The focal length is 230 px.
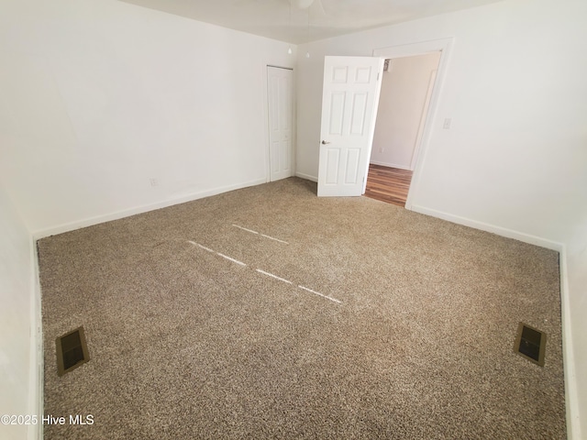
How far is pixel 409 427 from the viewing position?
107 centimetres

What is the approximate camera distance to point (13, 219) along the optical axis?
2.00 metres

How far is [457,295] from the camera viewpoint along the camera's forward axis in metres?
1.84

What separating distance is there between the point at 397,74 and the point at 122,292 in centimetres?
617

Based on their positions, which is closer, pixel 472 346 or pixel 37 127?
pixel 472 346

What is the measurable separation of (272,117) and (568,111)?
361 centimetres

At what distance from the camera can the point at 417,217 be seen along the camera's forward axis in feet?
10.3

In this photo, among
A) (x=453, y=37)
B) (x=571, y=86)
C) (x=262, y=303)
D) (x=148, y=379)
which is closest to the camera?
(x=148, y=379)

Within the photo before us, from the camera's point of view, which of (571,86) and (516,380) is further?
(571,86)

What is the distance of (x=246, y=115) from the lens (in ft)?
12.3

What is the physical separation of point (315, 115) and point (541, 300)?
375 cm

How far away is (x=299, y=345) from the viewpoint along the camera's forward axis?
1442mm

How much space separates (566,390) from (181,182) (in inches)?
160

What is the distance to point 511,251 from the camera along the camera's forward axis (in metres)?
2.40

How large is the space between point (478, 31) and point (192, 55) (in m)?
3.29

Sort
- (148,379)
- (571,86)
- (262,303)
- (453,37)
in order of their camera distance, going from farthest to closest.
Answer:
(453,37) → (571,86) → (262,303) → (148,379)

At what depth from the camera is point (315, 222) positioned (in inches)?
118

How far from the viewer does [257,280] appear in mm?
1983

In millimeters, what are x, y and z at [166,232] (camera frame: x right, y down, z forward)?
(-1480, 144, 2670)

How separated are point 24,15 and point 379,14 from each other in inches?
134

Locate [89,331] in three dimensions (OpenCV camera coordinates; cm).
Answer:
(-134, 73, 151)

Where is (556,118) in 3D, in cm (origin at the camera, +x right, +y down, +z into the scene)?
(253, -98, 221)

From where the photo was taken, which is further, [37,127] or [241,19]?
[241,19]
